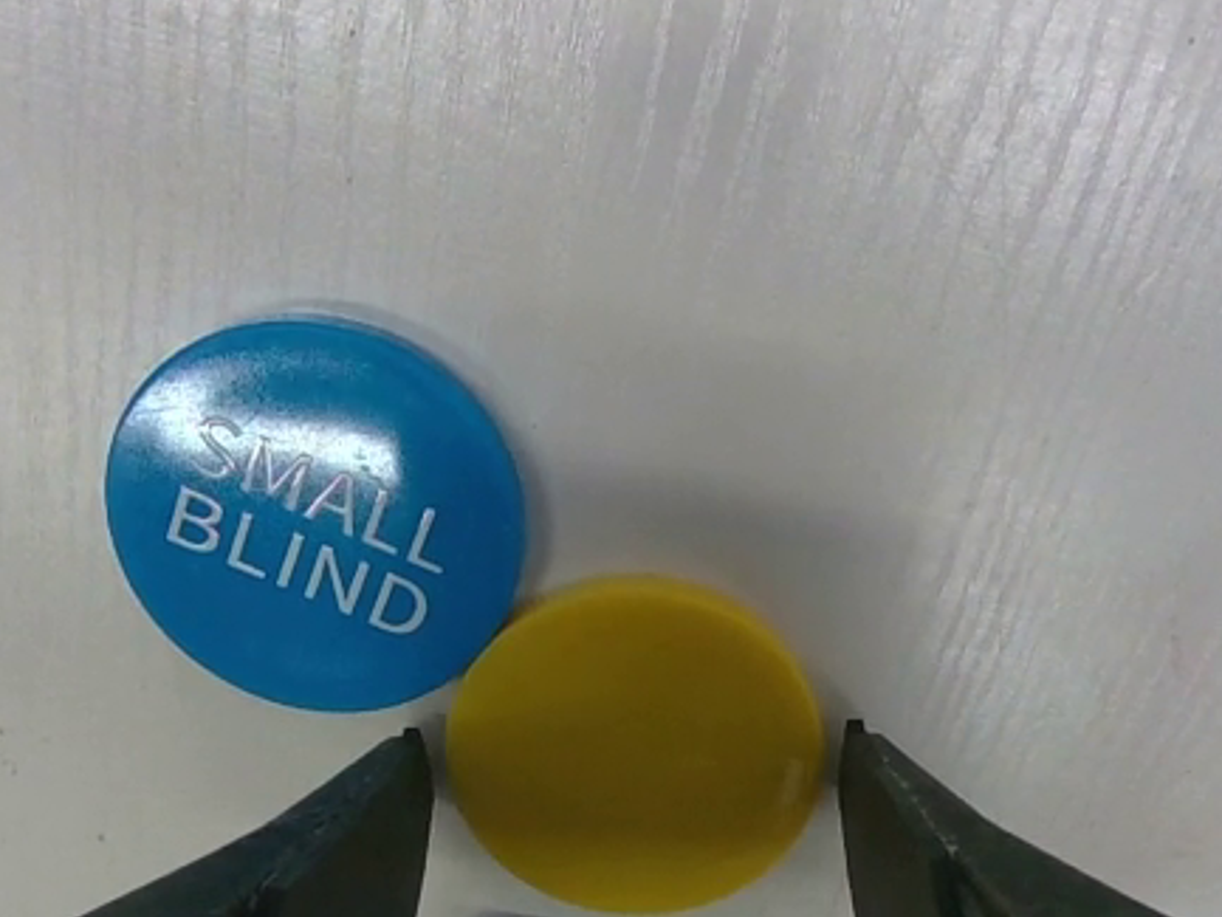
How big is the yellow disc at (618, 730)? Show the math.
Physical size ~ 4.8 cm
Edge pixels: (514, 626), (760, 871)
Size in the image = sqrt((760 - 514)**2 + (871 - 626)**2) = 347 px
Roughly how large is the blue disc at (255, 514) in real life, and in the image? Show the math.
Physical size ~ 5.0 cm
Edge pixels: (108, 514), (523, 514)
Size in the image = 523 - 108 = 415 px
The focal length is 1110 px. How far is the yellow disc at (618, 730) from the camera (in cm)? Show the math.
Depth = focal length * physical size / size in the image = 1110 * 4.8 / 347 = 15.4 cm
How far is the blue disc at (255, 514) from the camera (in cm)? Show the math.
Depth = focal length * physical size / size in the image = 1110 * 5.0 / 415 = 13.4 cm
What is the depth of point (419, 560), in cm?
13.5
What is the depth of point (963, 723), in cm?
14.9
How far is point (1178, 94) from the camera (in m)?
0.12
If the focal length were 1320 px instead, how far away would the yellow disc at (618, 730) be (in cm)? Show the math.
Depth = focal length * physical size / size in the image = 1320 * 4.8 / 347 = 18.3 cm
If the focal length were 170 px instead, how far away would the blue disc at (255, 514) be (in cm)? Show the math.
Depth = focal length * physical size / size in the image = 170 * 5.0 / 415 = 2.0 cm
